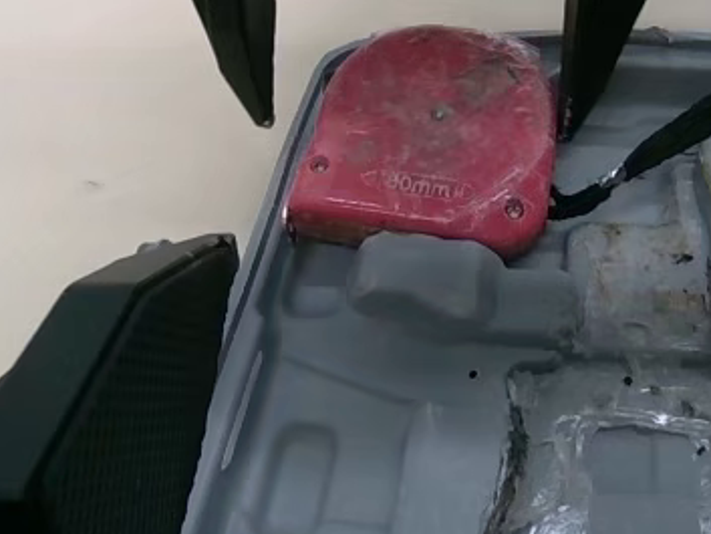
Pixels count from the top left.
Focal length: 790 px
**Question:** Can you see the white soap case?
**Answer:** No

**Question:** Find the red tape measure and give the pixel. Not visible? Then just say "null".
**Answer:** (425, 140)

